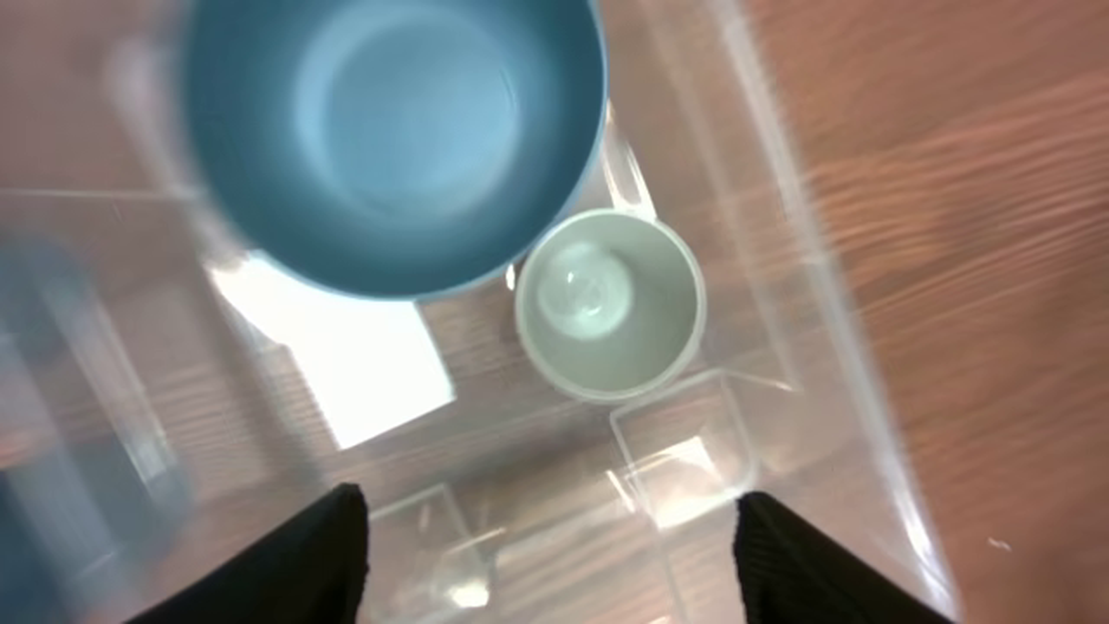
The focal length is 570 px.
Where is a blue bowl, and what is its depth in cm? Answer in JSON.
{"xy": [394, 118], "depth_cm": 28.5}
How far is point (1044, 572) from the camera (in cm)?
34.5
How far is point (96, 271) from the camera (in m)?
0.305
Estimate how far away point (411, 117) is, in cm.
28.5
